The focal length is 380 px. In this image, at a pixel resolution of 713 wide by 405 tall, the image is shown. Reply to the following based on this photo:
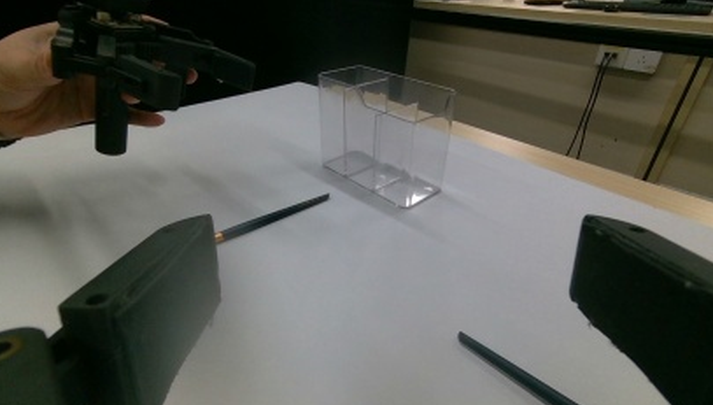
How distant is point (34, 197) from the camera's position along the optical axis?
1.199 feet

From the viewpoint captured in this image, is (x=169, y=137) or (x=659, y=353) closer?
(x=659, y=353)

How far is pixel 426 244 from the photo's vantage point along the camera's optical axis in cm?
30.7

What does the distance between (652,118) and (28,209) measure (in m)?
1.542

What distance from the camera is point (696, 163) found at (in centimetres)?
117.5

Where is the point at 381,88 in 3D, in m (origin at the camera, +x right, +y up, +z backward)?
(0.024, 0.113, -0.378)

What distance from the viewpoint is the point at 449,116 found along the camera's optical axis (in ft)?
1.096

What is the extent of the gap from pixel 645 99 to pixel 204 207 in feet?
4.596

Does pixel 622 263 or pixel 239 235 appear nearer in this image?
pixel 622 263

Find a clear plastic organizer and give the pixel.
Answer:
[386, 137]

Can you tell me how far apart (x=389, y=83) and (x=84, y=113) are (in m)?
0.272

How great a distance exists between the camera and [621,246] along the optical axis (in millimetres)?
77

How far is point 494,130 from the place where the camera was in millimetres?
1621

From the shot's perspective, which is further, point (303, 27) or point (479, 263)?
point (303, 27)

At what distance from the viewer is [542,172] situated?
0.416 m

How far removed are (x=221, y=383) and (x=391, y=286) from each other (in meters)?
0.122

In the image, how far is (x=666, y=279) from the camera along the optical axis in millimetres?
66

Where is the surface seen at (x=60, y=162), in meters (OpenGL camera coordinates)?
(-0.335, 0.046, -0.429)
